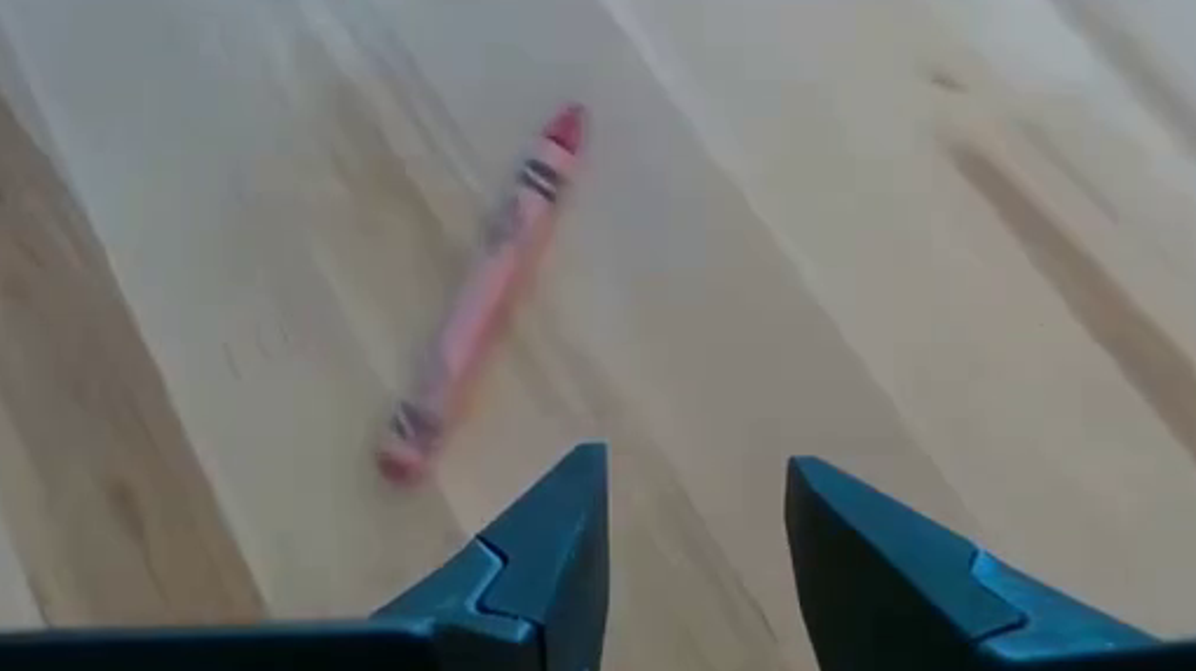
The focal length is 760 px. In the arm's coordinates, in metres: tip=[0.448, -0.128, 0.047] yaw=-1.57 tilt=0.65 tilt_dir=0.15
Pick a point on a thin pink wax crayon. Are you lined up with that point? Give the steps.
Thin pink wax crayon: at (481, 289)
Spot straight below the gripper: (722, 508)
Error right in the picture ≈ -0.053 m
Error up in the picture ≈ 0.049 m
Picture right, in the arm's axes = (cos(yaw), sin(yaw)) = (cos(-1.57), sin(-1.57)) = (0.001, -1.000)
Picture up, in the arm's axes = (-sin(yaw), cos(yaw)) = (1.000, 0.001)
Move = error right × picture right + error up × picture up = -0.053 × (0.001, -1.000) + 0.049 × (1.000, 0.001) = (0.049, 0.053) m
Goal = tip + move = (0.448, -0.128) + (0.049, 0.053) = (0.497, -0.075) m
Distance to move = √(0.049² + 0.053²) = 0.072 m
Lined up (within 0.02 m)? 0.072 ≥ 0.02, so no
